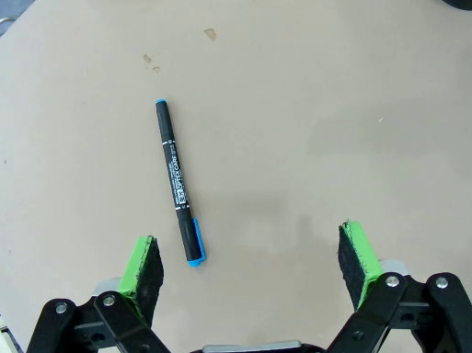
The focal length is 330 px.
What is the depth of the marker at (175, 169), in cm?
25.5
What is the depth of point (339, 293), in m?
0.229
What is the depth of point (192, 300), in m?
0.247
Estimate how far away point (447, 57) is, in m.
0.231
